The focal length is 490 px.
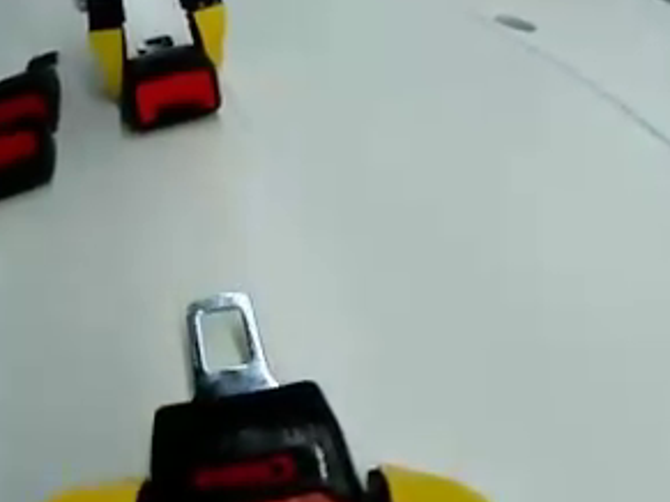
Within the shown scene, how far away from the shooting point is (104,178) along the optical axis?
0.217m

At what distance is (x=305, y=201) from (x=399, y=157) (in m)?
0.057

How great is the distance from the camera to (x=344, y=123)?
0.255m

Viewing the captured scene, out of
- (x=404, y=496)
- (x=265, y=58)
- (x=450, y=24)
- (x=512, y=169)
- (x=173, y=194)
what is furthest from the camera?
(x=450, y=24)

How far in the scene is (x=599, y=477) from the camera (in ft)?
0.418

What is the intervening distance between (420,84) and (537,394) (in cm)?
21.0

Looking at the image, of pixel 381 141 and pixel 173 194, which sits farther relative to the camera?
pixel 381 141

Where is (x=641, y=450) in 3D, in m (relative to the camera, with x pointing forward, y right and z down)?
(0.133, 0.109, 0.065)

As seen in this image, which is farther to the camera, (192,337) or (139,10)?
(139,10)

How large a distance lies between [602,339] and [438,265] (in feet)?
0.236

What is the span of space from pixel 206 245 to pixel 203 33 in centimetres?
15.3

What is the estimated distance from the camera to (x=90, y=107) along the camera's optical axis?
270 mm

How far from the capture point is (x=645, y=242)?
8.02 inches

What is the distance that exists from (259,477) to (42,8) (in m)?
0.609

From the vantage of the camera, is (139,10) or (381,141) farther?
(139,10)

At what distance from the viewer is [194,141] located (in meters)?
0.240

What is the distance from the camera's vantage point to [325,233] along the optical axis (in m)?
0.195

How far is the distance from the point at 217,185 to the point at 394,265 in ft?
0.291

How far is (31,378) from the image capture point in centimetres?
13.9

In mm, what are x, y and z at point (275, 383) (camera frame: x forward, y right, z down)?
(141, -17, 40)

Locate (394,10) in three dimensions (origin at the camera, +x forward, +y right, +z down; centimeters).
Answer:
(40.3, 6.2, -21.6)

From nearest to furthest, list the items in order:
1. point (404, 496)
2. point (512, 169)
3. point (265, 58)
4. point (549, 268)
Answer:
point (404, 496) < point (549, 268) < point (512, 169) < point (265, 58)

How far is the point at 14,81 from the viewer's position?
9.37 inches
